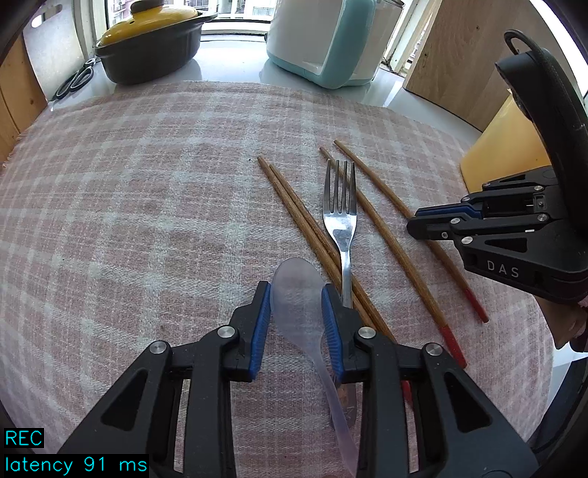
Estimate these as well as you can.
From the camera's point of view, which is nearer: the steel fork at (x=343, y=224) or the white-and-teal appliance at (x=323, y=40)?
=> The steel fork, by the look of it.
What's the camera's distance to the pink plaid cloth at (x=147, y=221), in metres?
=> The depth is 0.128 metres.
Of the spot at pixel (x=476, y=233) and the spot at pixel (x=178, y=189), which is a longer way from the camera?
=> Farther: the spot at pixel (x=178, y=189)
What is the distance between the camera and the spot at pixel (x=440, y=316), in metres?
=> 0.136 metres or so.
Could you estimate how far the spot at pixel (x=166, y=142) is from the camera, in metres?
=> Roughly 0.158 metres from the viewpoint.
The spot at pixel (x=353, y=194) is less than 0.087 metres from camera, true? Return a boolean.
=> false
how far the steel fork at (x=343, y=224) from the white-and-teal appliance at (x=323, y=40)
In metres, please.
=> ~0.207 metres
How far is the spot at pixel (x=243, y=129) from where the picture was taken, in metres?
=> 0.179 metres.
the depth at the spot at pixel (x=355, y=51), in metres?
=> 0.163 metres.
